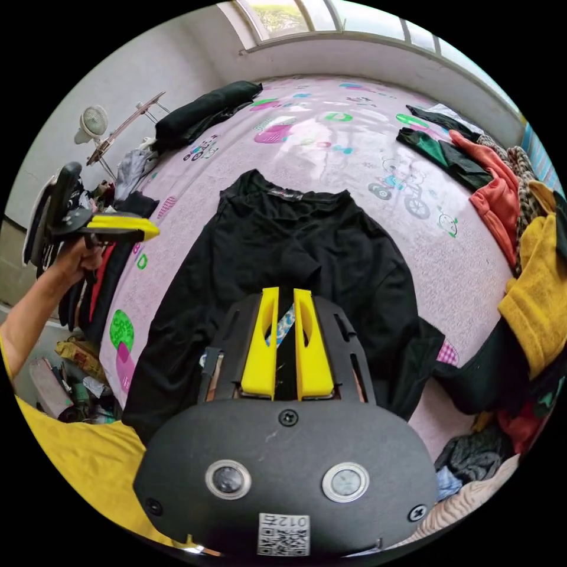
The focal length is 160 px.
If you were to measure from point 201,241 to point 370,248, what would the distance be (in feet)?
0.97

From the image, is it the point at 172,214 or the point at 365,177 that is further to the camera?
the point at 172,214

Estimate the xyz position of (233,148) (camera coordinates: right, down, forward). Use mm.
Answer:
(-157, -429, 386)

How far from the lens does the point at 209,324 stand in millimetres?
238

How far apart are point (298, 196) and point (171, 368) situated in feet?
1.30

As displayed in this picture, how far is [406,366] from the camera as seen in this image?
0.519ft

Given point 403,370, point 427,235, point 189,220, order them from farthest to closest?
point 189,220, point 427,235, point 403,370

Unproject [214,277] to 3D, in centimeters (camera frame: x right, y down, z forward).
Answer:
(-11.6, -1.8, 25.8)

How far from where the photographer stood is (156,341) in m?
0.26

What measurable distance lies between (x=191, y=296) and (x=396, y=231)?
0.37 metres

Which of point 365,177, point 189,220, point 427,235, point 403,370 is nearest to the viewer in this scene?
point 403,370

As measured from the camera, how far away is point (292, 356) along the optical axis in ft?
0.71

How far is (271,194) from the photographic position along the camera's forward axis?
288 millimetres

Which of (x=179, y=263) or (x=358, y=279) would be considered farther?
(x=179, y=263)

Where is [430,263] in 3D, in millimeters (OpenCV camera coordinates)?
(235, -40, 202)

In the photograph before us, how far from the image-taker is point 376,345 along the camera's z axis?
172 millimetres

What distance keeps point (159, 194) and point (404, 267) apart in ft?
2.38

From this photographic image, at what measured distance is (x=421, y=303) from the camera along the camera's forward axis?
19.5cm

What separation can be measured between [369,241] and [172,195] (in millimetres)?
550

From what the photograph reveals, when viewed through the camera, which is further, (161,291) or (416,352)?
(161,291)

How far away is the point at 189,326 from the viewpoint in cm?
25.3

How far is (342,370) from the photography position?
0.06m

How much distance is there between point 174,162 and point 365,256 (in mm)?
804
